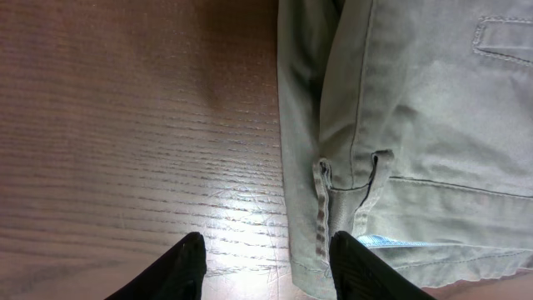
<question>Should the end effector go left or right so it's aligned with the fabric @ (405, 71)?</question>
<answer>Right.</answer>
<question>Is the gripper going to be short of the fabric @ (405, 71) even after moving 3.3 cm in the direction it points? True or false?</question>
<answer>True.</answer>
